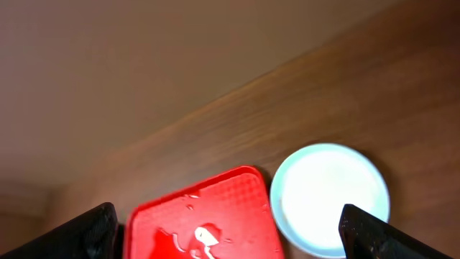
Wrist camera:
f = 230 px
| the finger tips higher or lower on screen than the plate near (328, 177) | Lower. |
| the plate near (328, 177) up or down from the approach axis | Down. |
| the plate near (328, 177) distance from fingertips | 374 millimetres. |
